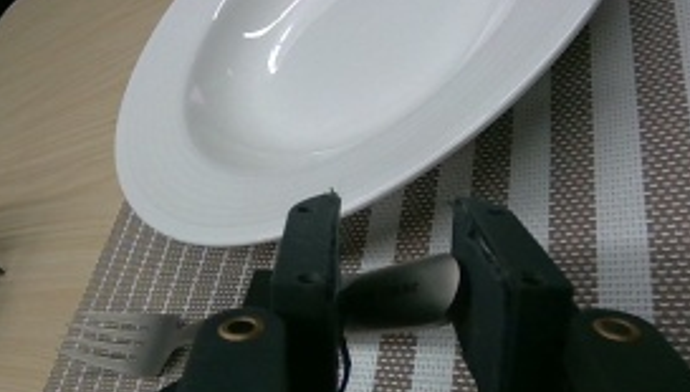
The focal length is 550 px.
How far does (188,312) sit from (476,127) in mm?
133

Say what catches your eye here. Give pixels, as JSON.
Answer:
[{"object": "handle", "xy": [408, 287]}]

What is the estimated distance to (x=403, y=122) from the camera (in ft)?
0.504

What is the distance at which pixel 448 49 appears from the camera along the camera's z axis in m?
0.194

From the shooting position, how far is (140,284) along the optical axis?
233 mm

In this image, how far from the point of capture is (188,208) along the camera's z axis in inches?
7.07

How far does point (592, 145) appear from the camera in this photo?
0.487ft

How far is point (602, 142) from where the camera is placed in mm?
147

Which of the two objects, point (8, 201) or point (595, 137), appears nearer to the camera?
point (595, 137)

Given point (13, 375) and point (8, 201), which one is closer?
point (13, 375)

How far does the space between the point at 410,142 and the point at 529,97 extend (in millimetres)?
52

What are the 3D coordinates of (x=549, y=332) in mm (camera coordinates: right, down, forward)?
(27, 18, 72)

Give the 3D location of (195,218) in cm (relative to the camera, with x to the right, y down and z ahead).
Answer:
(-4.7, 0.7, 17.3)

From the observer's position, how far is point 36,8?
62.2 cm

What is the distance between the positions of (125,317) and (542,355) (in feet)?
0.618

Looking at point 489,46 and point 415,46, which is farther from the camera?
point 415,46

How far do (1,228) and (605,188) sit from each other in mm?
357

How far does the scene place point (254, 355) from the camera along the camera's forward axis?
66mm
